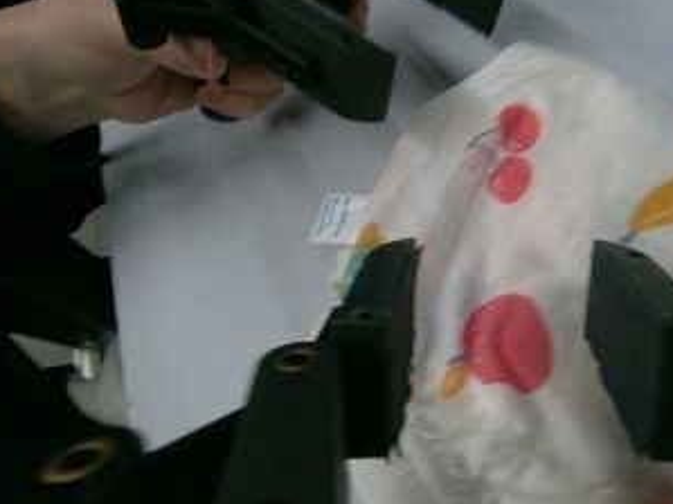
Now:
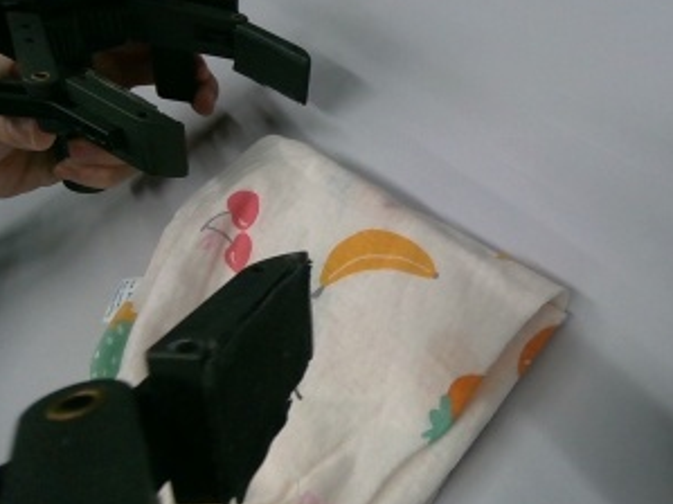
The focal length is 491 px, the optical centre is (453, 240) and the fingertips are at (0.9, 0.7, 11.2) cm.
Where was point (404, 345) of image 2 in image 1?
out of view
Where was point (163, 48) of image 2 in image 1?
out of view
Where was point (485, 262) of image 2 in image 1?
out of view
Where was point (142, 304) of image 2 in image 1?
[388, 227]
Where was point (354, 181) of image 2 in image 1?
out of view
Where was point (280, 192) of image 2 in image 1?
[564, 111]
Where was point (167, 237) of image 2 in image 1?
[402, 151]
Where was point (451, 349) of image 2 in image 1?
out of view
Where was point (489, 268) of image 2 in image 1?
out of view
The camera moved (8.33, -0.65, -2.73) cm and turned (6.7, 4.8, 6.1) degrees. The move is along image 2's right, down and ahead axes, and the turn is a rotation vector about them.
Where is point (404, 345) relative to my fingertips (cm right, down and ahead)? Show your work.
In image 1: out of view, so can't triangulate
Estimated depth ≈ 14.6 cm
Right of the camera = (x - centre x) · depth / focal length = (404 - 453) · 14.6 / 491 = -1.5 cm
Down from the camera = (y - centre y) · depth / focal length = (345 - 240) · 14.6 / 491 = 3.1 cm
From the fingertips = (right, down, depth) - fingertips = (-1.5, 3.1, 14.6) - (0.9, 0.7, 11.2) = (-2.4, 2.4, 3.4) cm
Between the fingers? no
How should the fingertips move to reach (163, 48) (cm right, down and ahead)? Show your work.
In image 1: out of view, so can't triangulate
Estimated depth ≈ 23.1 cm
Right of the camera ≈ -13.8 cm
Down from the camera ≈ -9.1 cm
From the fingertips = (right, down, depth) - fingertips = (-13.8, -9.1, 23.1) - (0.9, 0.7, 11.2) = (-14.7, -9.8, 11.9) cm
Between the fingers? no
